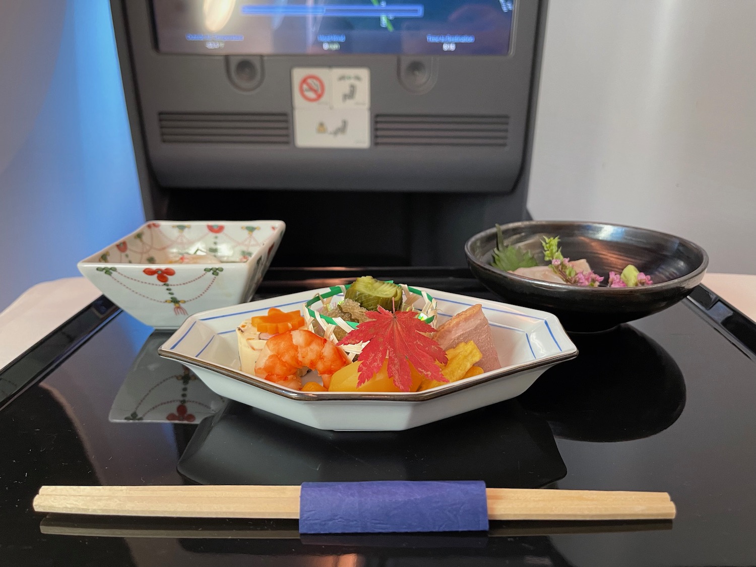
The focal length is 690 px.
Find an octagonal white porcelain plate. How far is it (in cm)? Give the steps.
Location: (373, 411)
Edges: (162, 354), (576, 354)
Apparent size = 576 - 162 = 414 px
Real size ≈ 17.2 cm
Depth = focal length · real size / apparent size = 690 · 17.2 / 414 = 28.7 cm
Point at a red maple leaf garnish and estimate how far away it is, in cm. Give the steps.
Location: (396, 347)
Edges: (349, 332), (444, 364)
Apparent size = √((444 - 349)² + (364 - 332)²) = 100 px
Real size ≈ 4.2 cm
Depth = focal length · real size / apparent size = 690 · 4.2 / 100 = 29.0 cm
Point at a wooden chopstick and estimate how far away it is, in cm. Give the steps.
Location: (287, 503)
Edges: (38, 499), (673, 503)
Apparent size = √((673 - 38)² + (503 - 499)²) = 635 px
Real size ≈ 22.3 cm
Depth = focal length · real size / apparent size = 690 · 22.3 / 635 = 24.2 cm
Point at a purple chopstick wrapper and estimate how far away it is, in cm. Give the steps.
Location: (393, 506)
Edges: (299, 508), (487, 505)
Apparent size = √((487 - 299)² + (508 - 505)²) = 188 px
Real size ≈ 6.4 cm
Depth = focal length · real size / apparent size = 690 · 6.4 / 188 = 23.5 cm
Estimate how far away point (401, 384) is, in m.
0.28
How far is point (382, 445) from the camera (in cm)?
28.1
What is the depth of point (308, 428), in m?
0.29
